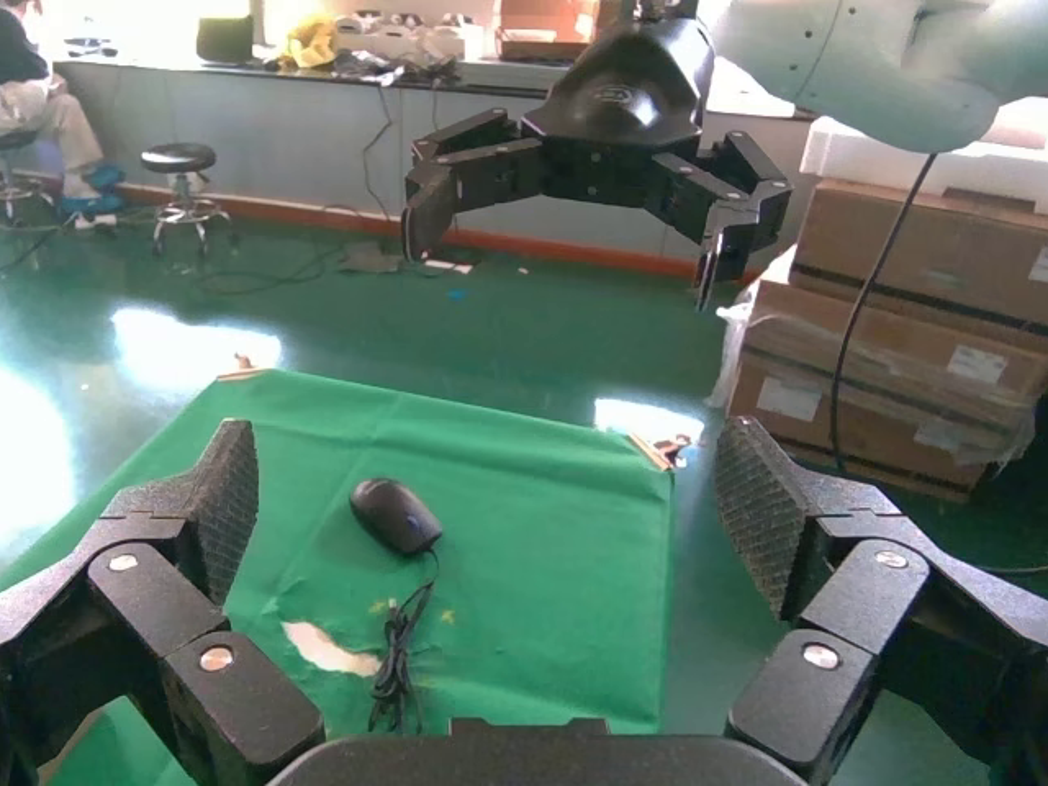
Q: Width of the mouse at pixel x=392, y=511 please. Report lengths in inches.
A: 2.2in
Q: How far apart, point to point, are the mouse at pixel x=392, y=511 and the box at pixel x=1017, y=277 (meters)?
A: 1.549m
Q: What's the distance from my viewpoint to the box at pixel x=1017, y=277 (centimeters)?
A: 149.9cm
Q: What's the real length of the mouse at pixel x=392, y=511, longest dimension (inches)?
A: 3.8in
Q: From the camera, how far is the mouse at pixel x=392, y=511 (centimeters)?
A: 69.3cm
